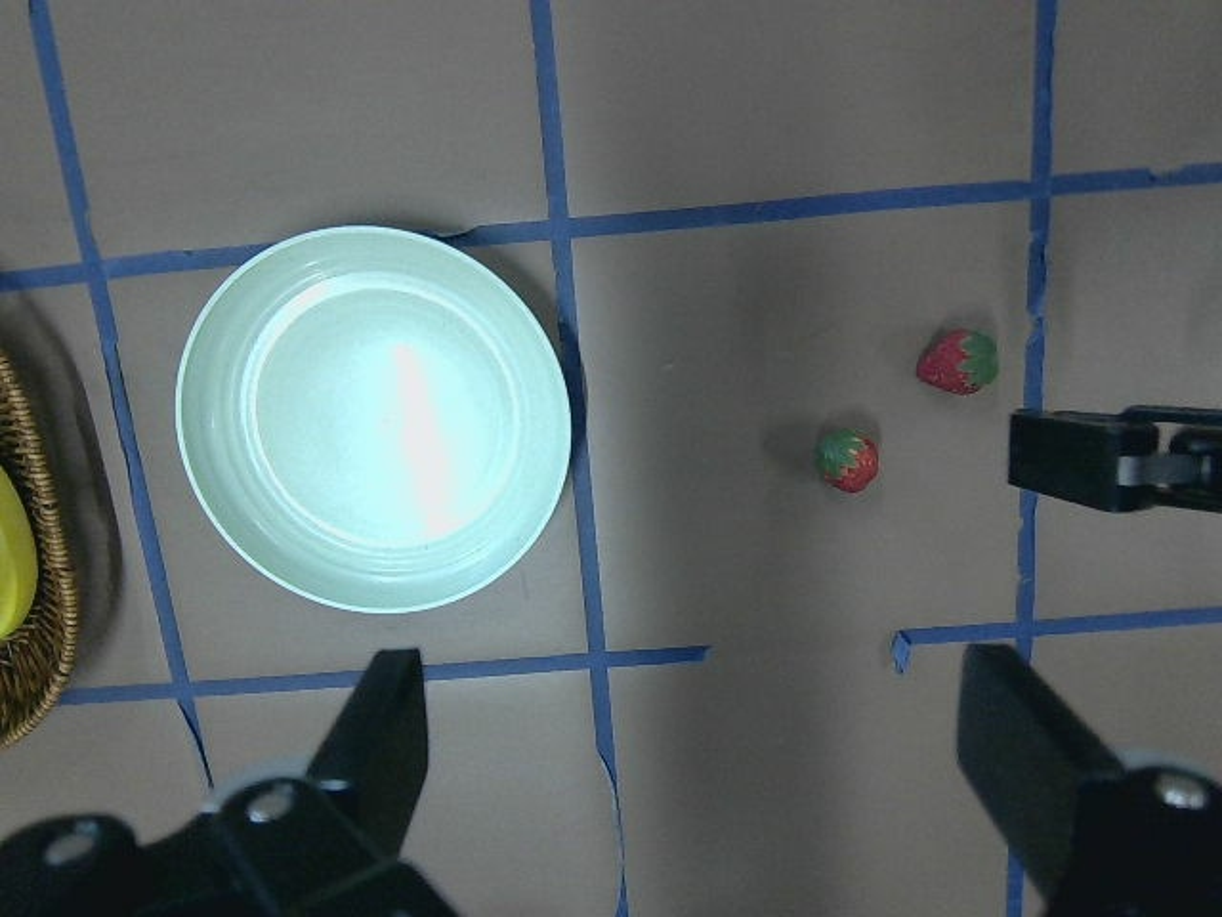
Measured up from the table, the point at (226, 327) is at 1.7 cm.
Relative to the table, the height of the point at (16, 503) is 2.8 cm.
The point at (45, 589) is 2.0 cm above the table.
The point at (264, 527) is 1.6 cm above the table.
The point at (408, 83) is 0.0 cm above the table.
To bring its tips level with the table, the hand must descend 31.7 cm.
